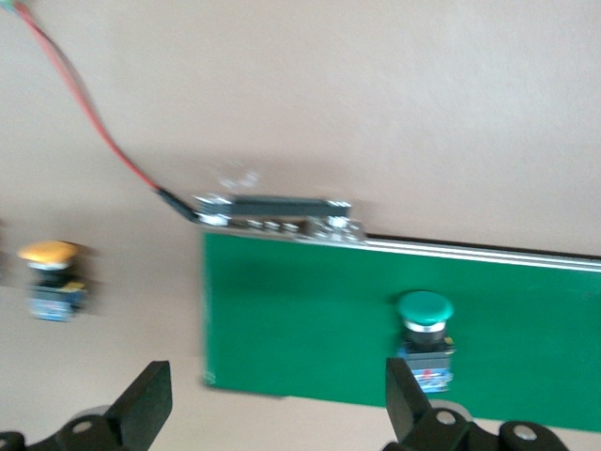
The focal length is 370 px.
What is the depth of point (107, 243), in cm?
37.8
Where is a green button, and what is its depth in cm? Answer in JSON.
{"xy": [423, 307], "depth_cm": 28.5}
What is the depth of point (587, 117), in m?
0.309
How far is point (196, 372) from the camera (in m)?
0.415
